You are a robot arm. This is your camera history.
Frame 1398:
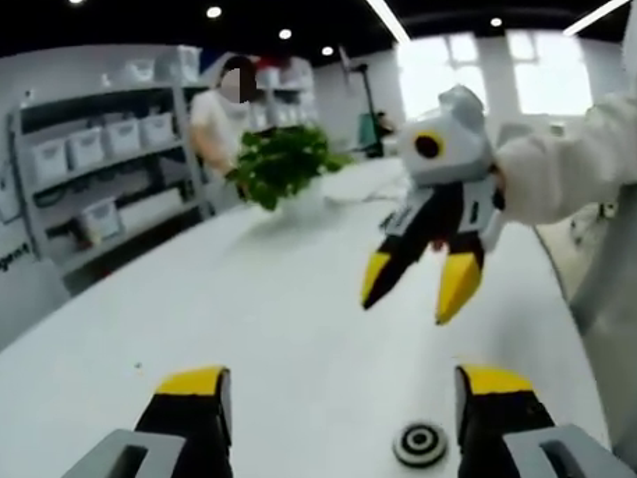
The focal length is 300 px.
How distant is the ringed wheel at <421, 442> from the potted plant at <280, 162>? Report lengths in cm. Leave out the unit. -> 73.6
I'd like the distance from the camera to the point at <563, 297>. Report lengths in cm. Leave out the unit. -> 29.8
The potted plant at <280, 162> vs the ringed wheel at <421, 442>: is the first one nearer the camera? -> no
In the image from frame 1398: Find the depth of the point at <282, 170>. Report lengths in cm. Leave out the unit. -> 80.1
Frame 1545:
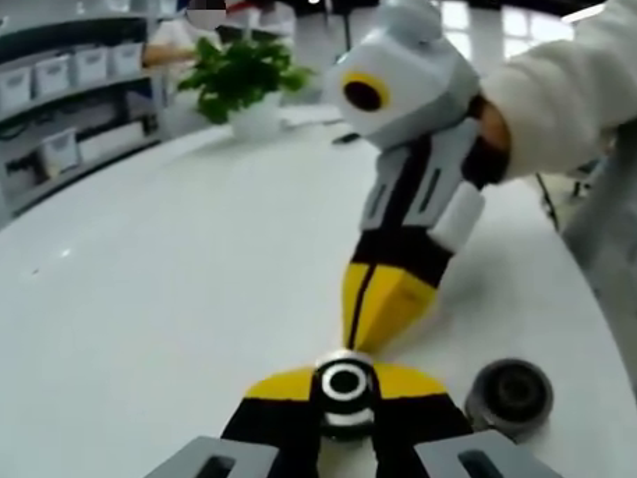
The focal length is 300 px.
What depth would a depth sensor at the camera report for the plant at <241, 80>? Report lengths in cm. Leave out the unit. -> 64.4
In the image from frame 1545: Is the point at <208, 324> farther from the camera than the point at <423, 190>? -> yes
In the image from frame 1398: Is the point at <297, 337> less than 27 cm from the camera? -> no
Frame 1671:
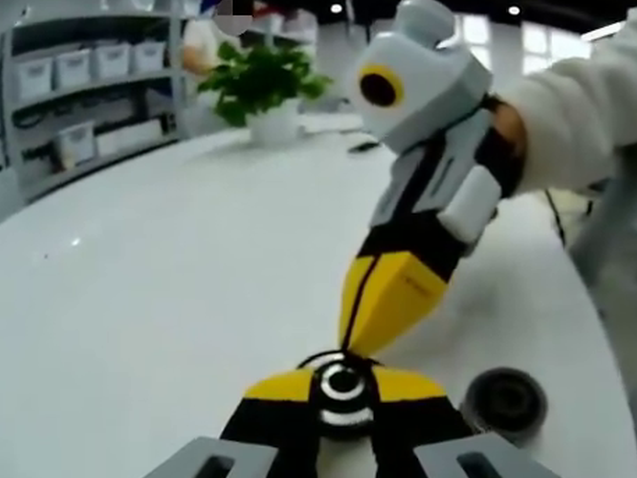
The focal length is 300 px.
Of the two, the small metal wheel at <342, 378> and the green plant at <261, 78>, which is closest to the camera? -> small metal wheel
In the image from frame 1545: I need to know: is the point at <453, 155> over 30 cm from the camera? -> no
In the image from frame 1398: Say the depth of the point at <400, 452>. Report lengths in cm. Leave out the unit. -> 18.1
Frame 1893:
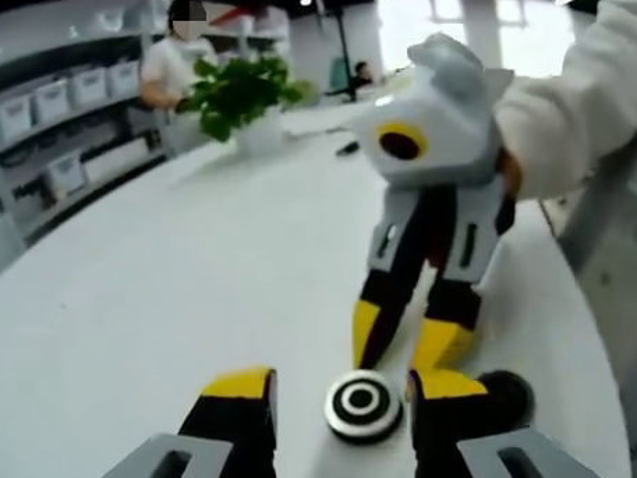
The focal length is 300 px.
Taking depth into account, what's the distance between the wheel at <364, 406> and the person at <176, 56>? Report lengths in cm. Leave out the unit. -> 167.9
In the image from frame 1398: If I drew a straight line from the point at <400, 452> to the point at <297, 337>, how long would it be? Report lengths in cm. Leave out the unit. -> 22.6
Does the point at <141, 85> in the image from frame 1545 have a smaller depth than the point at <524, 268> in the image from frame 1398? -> no
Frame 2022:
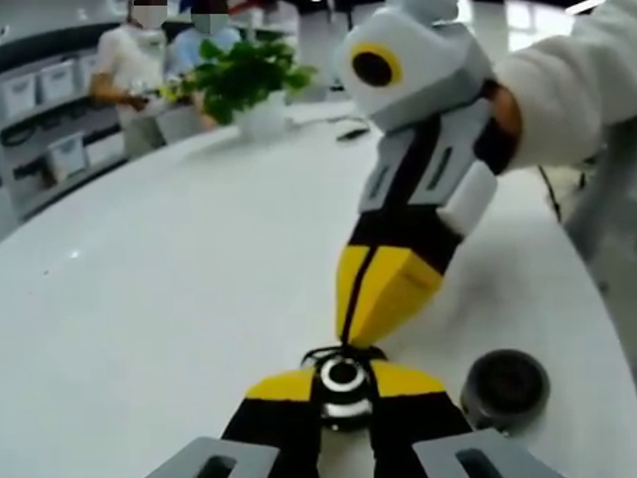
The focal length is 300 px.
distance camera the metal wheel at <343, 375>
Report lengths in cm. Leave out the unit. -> 12.3
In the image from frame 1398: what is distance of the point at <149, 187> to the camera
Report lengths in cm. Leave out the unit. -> 253.7
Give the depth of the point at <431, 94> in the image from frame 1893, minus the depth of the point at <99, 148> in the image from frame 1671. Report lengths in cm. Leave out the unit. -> -162.5
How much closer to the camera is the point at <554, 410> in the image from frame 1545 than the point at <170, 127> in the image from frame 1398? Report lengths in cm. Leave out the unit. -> 198.5
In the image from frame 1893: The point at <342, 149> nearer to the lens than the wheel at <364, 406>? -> no
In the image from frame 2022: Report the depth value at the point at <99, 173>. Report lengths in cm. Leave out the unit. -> 191.8
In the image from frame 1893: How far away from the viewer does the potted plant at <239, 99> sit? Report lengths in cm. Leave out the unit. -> 67.5
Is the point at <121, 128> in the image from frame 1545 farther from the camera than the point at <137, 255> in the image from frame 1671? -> yes
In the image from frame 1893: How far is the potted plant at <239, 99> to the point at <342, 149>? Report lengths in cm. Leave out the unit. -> 30.1
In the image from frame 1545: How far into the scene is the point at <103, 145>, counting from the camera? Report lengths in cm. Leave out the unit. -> 183.9
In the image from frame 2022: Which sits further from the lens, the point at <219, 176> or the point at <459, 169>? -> point at <219, 176>
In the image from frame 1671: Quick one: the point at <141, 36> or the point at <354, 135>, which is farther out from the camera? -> point at <141, 36>
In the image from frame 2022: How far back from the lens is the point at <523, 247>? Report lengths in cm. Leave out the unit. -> 20.9
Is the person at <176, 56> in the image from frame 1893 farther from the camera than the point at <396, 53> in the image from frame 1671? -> yes
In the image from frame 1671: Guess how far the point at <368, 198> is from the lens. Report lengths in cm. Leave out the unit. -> 36.7
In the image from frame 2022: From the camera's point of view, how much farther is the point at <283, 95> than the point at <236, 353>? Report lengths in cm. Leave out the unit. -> 59.0
